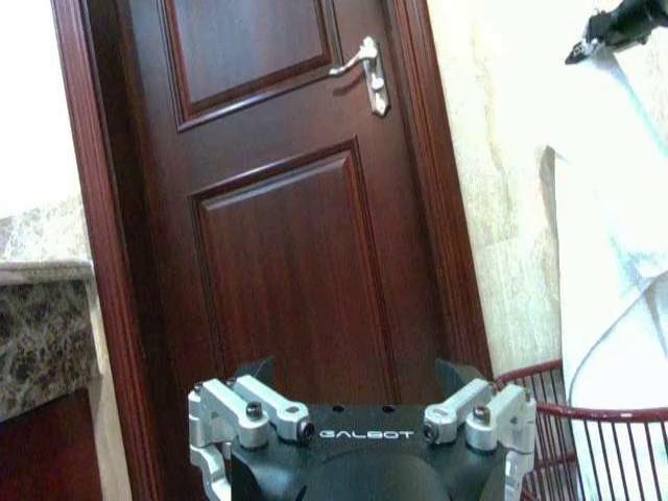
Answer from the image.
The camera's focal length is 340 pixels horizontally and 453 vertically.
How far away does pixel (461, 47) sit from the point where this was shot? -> 0.713 m.
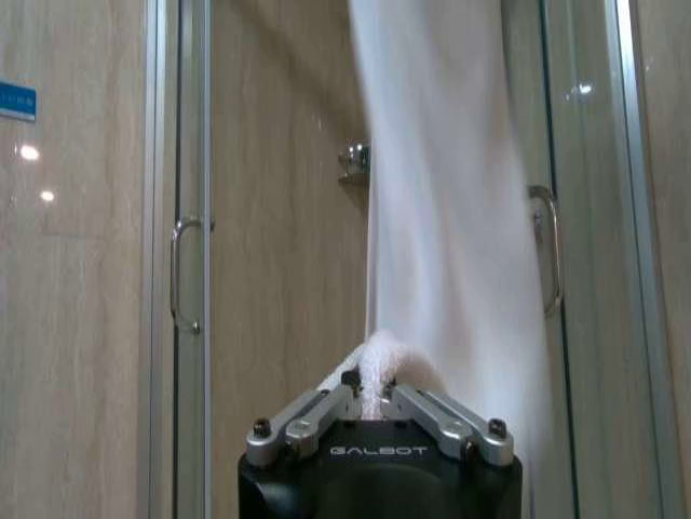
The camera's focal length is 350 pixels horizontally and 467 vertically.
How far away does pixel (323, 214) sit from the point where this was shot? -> 1.297 m.
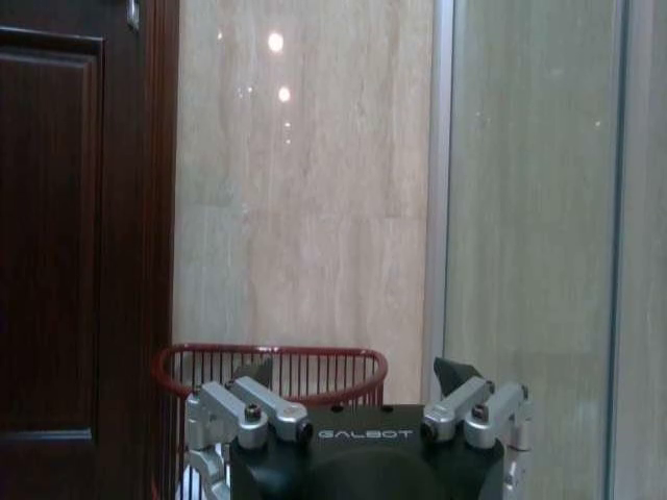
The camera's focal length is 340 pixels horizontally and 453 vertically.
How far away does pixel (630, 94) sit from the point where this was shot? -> 0.316 m.
